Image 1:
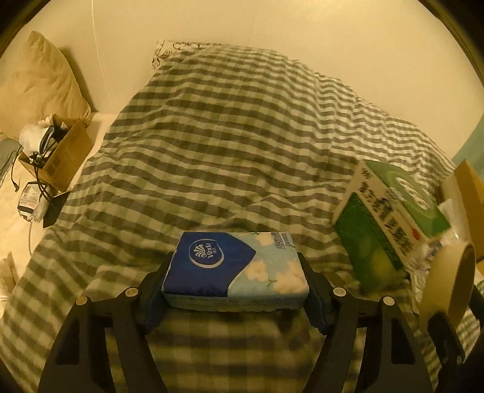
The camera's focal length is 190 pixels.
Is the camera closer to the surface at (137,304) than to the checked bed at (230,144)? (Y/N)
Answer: Y
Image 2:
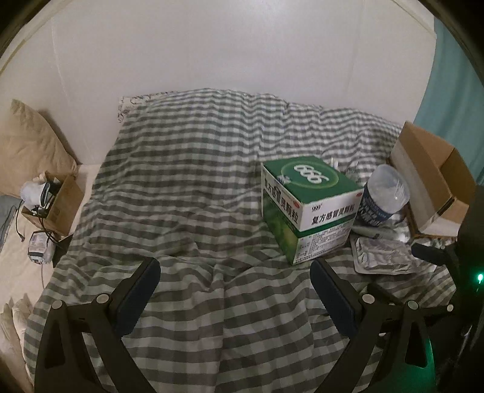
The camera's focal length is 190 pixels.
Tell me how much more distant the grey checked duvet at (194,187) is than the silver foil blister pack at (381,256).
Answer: 8.9 cm
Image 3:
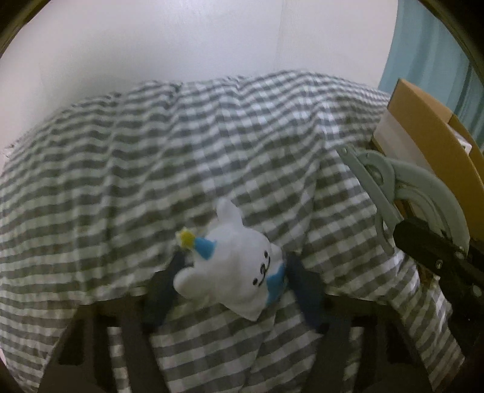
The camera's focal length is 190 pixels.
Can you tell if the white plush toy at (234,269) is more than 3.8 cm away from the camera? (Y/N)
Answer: Y
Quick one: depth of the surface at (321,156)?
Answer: 16.1 cm
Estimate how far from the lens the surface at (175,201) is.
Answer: 13.5 cm
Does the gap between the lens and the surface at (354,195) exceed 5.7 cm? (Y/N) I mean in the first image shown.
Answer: Y
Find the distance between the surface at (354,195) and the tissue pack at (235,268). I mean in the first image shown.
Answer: 11.6 cm
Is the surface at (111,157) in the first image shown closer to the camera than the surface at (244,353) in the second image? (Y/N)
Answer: N
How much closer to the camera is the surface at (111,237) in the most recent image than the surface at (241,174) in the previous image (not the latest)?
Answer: 14.5 cm
